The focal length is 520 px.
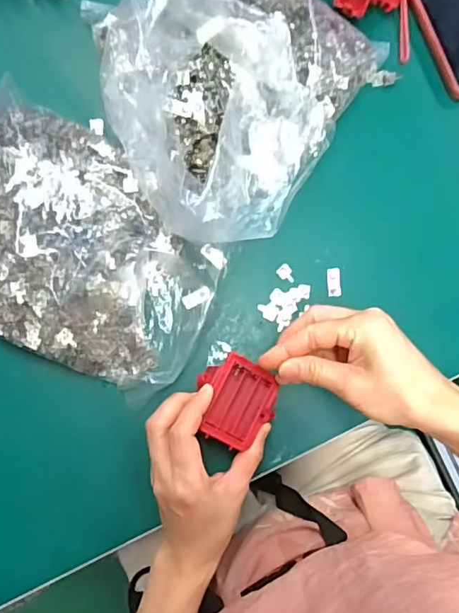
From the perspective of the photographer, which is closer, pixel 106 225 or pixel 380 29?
pixel 106 225

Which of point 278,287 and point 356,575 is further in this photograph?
point 278,287

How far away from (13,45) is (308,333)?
343 mm

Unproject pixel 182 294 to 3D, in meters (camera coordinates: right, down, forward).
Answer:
(-0.040, -0.007, 0.443)

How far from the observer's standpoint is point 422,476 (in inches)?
20.79

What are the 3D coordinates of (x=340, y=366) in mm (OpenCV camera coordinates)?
(77, 43, 359)

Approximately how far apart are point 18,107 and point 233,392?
0.894ft

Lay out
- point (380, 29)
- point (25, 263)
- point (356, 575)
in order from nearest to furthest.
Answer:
point (356, 575)
point (25, 263)
point (380, 29)

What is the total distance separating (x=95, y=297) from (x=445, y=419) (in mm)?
276

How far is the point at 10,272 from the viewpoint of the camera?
0.40 m

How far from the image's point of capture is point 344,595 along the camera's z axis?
0.30 m

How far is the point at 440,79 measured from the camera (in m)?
0.48

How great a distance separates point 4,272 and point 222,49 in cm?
23.5

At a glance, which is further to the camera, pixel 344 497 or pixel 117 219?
pixel 344 497

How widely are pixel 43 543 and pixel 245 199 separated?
332 mm

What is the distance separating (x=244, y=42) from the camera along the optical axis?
1.436ft

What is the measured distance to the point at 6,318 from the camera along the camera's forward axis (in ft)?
1.32

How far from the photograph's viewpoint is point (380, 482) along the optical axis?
458 millimetres

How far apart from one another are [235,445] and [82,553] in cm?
17.2

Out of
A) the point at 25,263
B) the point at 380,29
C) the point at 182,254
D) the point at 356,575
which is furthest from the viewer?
the point at 380,29

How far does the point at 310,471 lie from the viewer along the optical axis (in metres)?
0.54

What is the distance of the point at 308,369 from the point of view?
0.37 metres

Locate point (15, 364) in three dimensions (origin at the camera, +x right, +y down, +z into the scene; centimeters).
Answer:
(-18.0, 5.1, 43.7)
